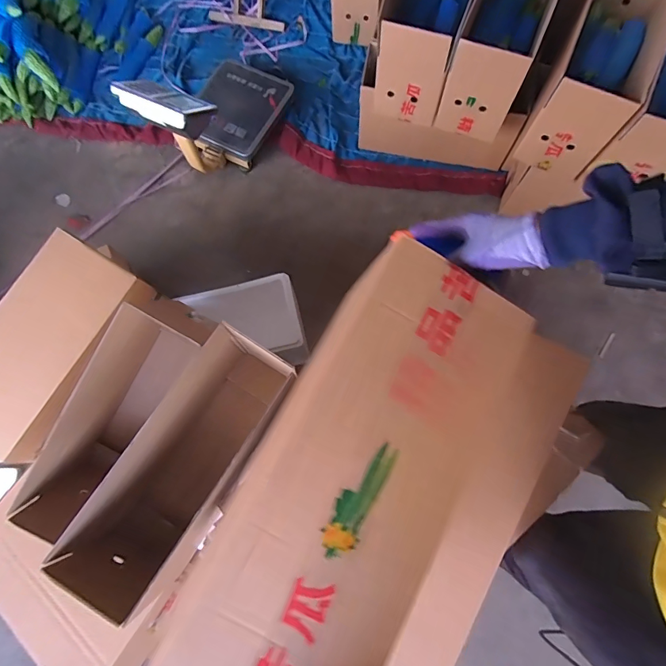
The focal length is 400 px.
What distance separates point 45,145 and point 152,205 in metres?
0.51

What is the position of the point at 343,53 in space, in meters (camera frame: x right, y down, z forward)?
(0.040, -1.041, 1.505)

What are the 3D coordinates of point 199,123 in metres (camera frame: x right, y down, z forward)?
(-0.358, -0.562, 1.087)

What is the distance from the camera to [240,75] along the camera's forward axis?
1396 mm

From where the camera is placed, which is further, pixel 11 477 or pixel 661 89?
pixel 11 477

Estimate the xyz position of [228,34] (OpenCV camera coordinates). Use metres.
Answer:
(-0.399, -1.141, 1.549)

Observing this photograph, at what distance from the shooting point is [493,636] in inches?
39.24

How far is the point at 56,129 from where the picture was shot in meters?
1.47

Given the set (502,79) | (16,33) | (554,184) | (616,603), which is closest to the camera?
(616,603)

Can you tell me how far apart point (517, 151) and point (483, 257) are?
2.698 ft

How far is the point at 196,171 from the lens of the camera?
4.586ft

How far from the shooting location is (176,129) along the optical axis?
108.1cm

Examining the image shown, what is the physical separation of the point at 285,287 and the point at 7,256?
106.0cm

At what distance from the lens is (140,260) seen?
4.274 feet

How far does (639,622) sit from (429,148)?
1.32m

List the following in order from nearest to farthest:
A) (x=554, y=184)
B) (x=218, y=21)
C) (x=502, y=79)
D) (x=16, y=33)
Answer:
(x=502, y=79), (x=554, y=184), (x=16, y=33), (x=218, y=21)

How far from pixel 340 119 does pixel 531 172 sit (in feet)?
2.23

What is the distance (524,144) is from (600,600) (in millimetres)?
997

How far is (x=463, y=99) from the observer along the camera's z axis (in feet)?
3.33

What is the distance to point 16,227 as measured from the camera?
141.3cm

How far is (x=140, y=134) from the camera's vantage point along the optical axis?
1.45m

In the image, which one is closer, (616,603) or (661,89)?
(616,603)

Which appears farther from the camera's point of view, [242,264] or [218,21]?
[218,21]
